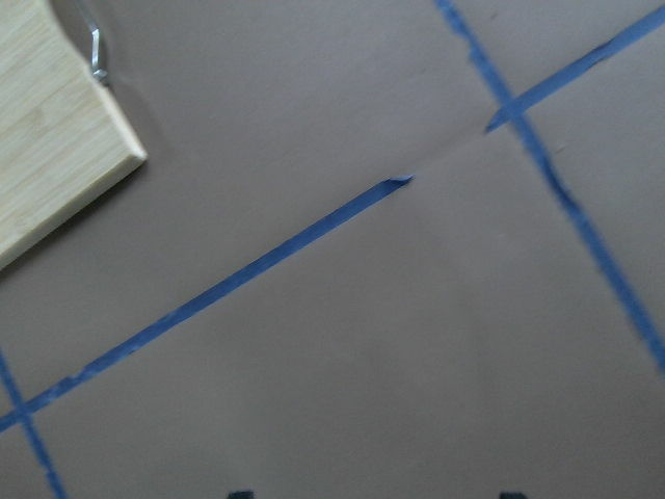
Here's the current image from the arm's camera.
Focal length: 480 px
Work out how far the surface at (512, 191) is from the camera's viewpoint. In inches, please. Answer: 11.9in
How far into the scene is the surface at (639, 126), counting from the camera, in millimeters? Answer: 292mm
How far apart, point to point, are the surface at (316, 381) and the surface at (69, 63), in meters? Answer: 0.280m
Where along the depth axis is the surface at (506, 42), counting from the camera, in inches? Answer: 12.1in
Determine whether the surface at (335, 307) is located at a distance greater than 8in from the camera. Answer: Yes
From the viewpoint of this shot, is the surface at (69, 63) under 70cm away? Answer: Yes
